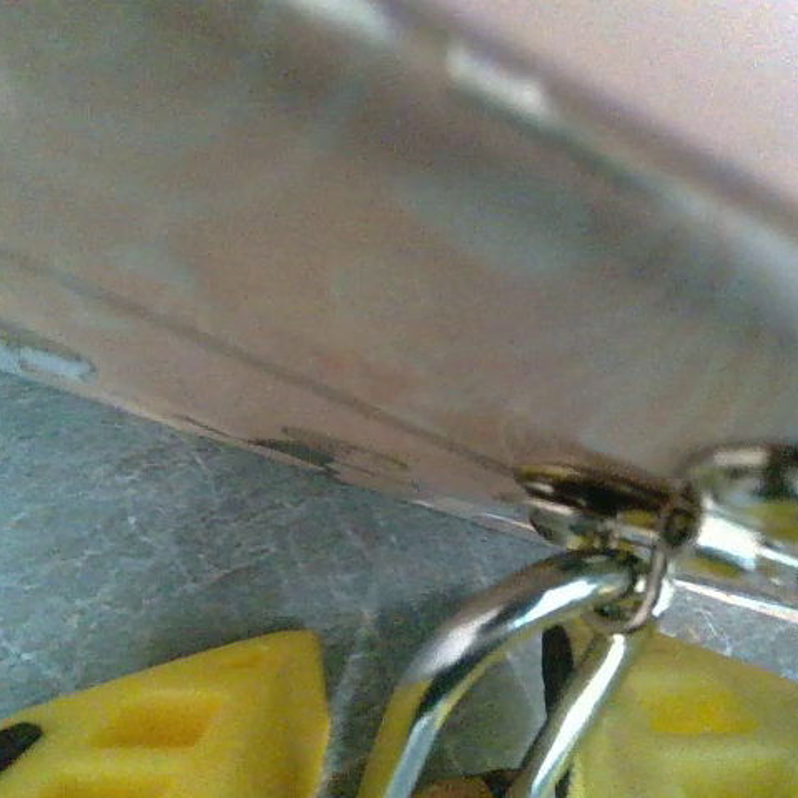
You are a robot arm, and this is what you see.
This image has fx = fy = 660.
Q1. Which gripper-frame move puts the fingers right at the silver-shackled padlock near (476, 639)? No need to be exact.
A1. 4 mm right, 22 mm up, 21 mm back.

